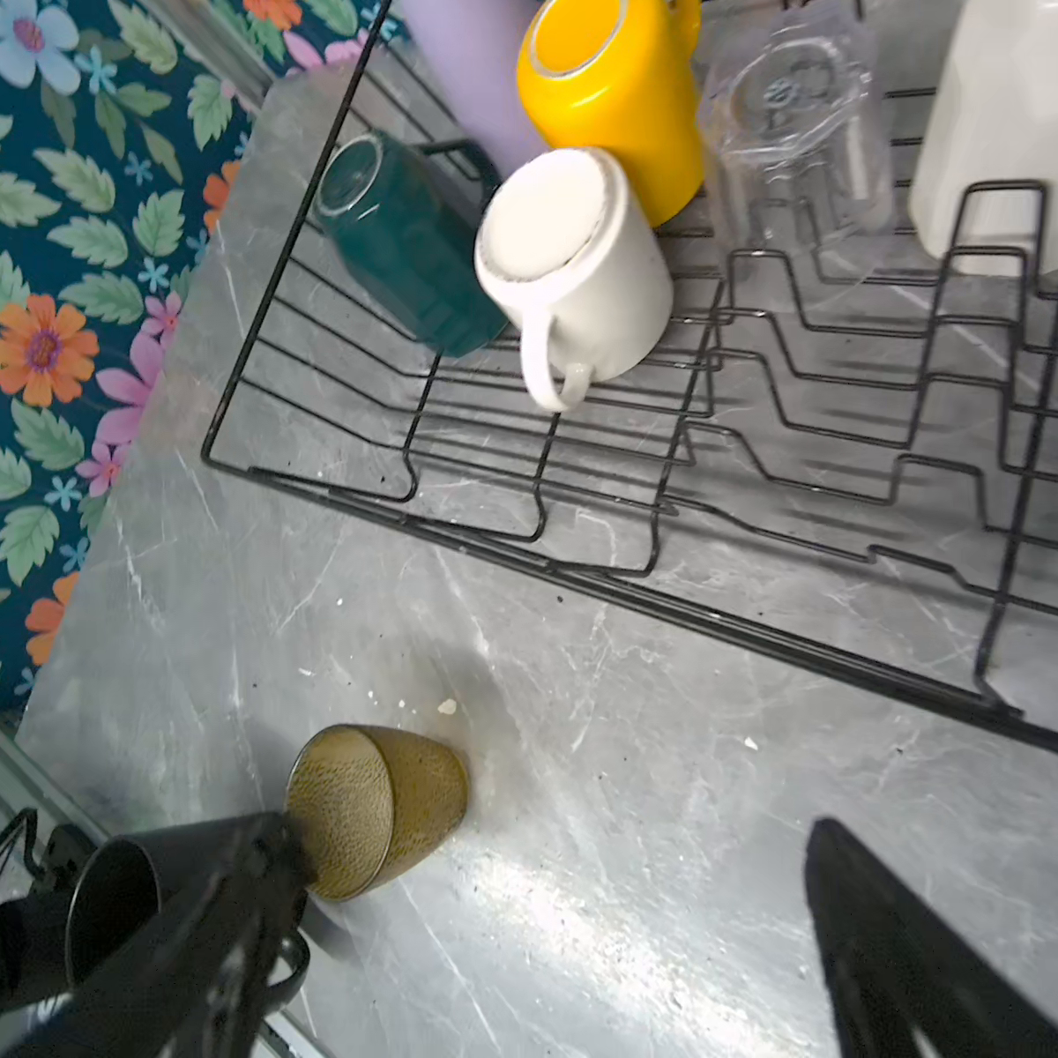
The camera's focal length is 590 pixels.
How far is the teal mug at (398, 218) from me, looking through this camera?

308 millimetres

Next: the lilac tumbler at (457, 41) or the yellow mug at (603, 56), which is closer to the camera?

the yellow mug

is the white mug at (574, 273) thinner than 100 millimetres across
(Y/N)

Y

